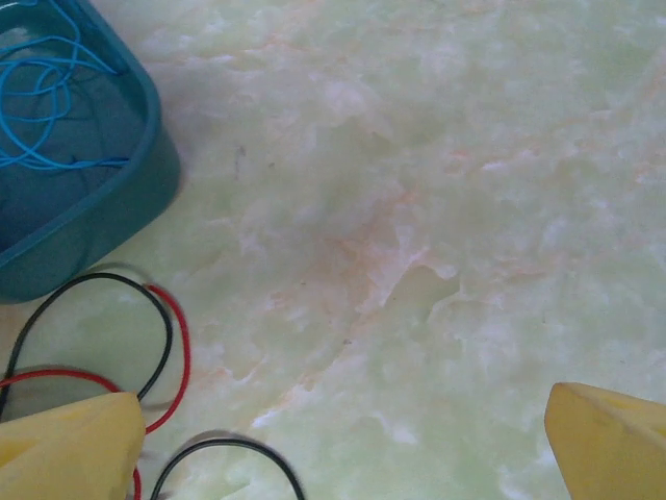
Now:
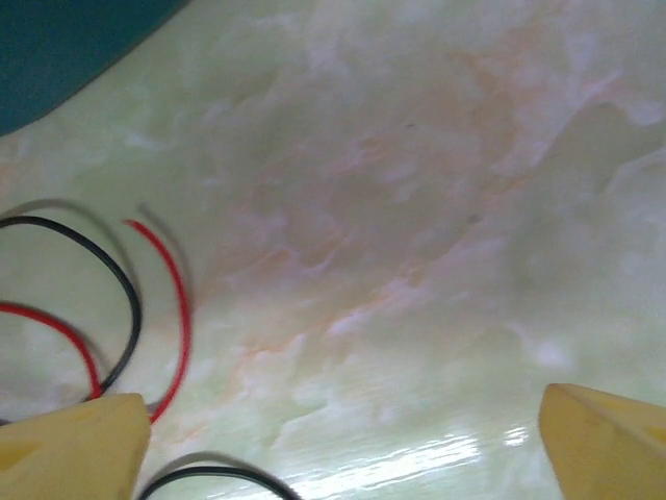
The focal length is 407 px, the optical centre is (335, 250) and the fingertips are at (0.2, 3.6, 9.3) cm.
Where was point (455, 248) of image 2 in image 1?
[335, 362]
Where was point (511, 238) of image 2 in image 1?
[370, 353]
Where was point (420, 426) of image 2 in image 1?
[318, 494]
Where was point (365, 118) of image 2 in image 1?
[275, 279]
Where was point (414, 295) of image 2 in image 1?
[309, 396]
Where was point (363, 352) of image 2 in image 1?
[275, 440]
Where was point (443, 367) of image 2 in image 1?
[332, 448]
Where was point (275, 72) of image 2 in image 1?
[218, 252]
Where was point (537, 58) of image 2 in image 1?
[379, 240]
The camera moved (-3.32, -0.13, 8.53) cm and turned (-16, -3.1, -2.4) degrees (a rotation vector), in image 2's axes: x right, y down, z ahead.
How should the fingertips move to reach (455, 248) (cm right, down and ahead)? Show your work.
In image 1: (335, 362)
Lens distortion: small
Without the rotation = (335, 362) rotated by (16, 3.1, 2.4) degrees = (355, 246)
Disparity in x = 355 − 455 = -100 px
Pixels from centre = 355 − 335 = 20 px
Depth = (focal length × move right − pixels from centre × move ahead) ÷ disparity = (407 × (-3.32) − 20 × 8.53) ÷ (-100) = (-1351.24 − 170.6) ÷ (-100) = -1521.84 ÷ (-100) = 15.2 cm
Right of the camera = (x − centre x) × depth ÷ focal length = (455 − 335) × 15.2 ÷ 407 = 4.5 cm
Down from the camera = (y − centre y) × depth ÷ focal length = (248 − 250) × 15.2 ÷ 407 = -0.1 cm
From the fingertips = (right, down, depth) − fingertips = (4.5, -0.1, 15.2) − (0.2, 3.6, 9.3) = (4.3, -3.7, 5.9) cm
If I closed now, would that point be between the fingertips? no
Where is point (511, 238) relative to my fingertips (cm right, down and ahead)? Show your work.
In image 1: (370, 353)
Lens distortion: small
Without the rotation = (370, 353) rotated by (16, 3.1, 2.4) degrees = (389, 239)
Disparity in x = 389 − 511 = -122 px
Pixels from centre = 389 − 335 = 54 px
Depth = (focal length × move right − pixels from centre × move ahead) ÷ disparity = (407 × (-3.32) − 54 × 8.53) ÷ (-122) = (-1351.24 − 460.62) ÷ (-122) = -1811.86 ÷ (-122) = 14.9 cm
Right of the camera = (x − centre x) × depth ÷ focal length = (511 − 335) × 14.9 ÷ 407 = 6.4 cm
Down from the camera = (y − centre y) × depth ÷ focal length = (238 − 250) × 14.9 ÷ 407 = -0.4 cm
From the fingertips = (right, down, depth) − fingertips = (6.4, -0.4, 14.9) − (0.2, 3.6, 9.3) = (6.2, -4.0, 5.6) cm
If I closed now, would that point be between the fingertips? no
